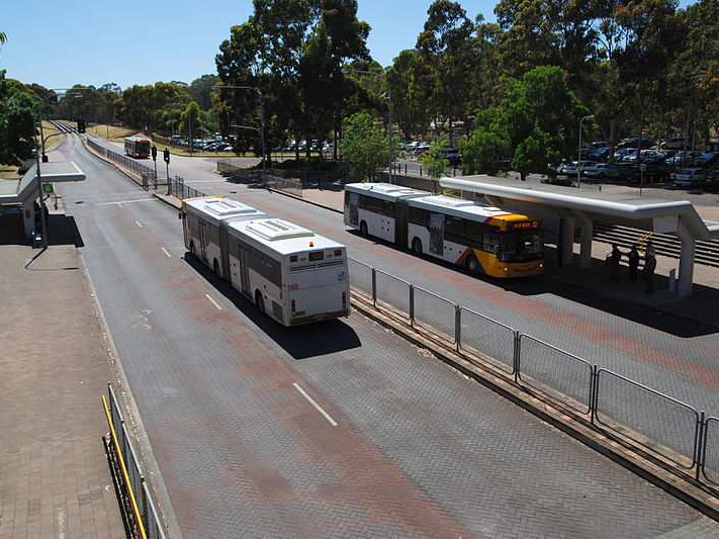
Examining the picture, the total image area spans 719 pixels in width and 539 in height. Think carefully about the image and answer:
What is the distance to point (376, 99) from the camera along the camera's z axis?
237ft

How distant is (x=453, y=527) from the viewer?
957cm

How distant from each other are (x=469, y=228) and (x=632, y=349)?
31.7 ft

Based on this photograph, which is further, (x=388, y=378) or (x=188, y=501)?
(x=388, y=378)

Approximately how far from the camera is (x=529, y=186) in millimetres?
25830

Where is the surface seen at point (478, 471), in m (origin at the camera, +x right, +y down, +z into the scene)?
(2.13, 3.61, 11.10)

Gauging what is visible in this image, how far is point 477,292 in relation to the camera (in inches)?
892

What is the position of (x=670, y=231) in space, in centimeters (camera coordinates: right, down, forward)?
(1025, -127, 2051)

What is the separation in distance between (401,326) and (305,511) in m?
8.95

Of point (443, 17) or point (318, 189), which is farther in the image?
point (443, 17)

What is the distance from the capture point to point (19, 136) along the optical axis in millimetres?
46968

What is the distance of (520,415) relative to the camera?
522 inches

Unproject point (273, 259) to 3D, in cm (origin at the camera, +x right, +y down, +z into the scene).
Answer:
(-254, -30, 1840)

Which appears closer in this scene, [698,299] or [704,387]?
[704,387]

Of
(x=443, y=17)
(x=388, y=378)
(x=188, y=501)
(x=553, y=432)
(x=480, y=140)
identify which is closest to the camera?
(x=188, y=501)

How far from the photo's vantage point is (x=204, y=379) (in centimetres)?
1533

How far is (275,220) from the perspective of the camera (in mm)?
21633

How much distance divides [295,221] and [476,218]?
15258 millimetres

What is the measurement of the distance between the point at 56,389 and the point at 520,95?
1223 inches

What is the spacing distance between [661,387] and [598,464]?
406 cm

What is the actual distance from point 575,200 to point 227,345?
1306 centimetres

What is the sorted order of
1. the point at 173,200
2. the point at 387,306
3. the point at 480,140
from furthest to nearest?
the point at 173,200
the point at 480,140
the point at 387,306

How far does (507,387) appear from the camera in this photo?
46.3 ft
